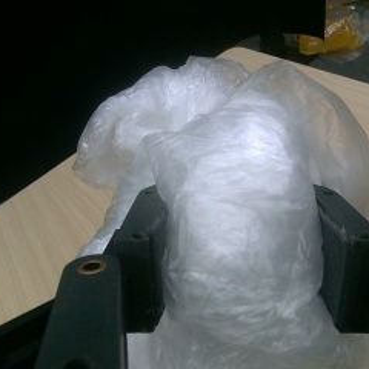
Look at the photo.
[request] How much farther from the viewer is the spot at pixel column 297, row 31 than the spot at pixel column 305, row 276? A rough figure will do.
[reply] approx. 131 centimeters
[request] What depth does the camera see the spot at pixel column 279, row 212 at? A rough figure will do.
[reply] approx. 8 centimeters
[request] Determine whether the spot at pixel column 238, row 197 is located at a distance greater than 5 centimeters from the camera. Return a boolean.
[reply] true
[request] Depth estimate for the spot at pixel column 332, row 206, please. A rough figure will do.
[reply] approx. 9 centimeters
[request] Estimate how far from the lens the spot at pixel column 365, row 113 is. A rough figure will do.
[reply] approx. 40 centimeters
[request] Straight-line distance, the spot at pixel column 297, row 31 to the spot at pixel column 332, row 206? A rough figure will do.
[reply] approx. 153 centimeters
[request] Tell me the distance from the viewpoint to the spot at pixel column 205, row 259. A rough figure will do.
[reply] approx. 8 centimeters
